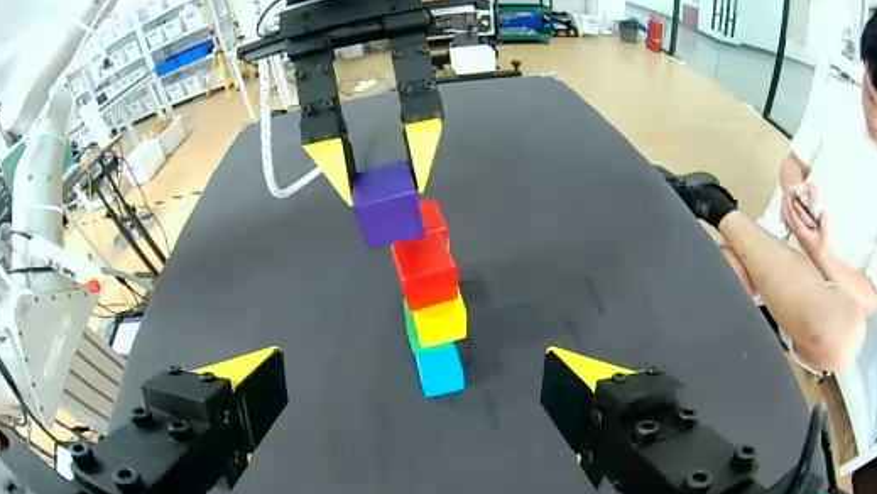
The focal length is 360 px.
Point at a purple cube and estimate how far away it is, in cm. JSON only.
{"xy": [384, 193], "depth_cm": 17.1}
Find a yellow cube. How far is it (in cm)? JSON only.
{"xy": [440, 323], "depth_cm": 20.3}
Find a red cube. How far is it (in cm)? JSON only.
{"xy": [424, 264], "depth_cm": 19.2}
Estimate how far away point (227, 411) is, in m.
0.064
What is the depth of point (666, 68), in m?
2.963
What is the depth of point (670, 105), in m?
2.289
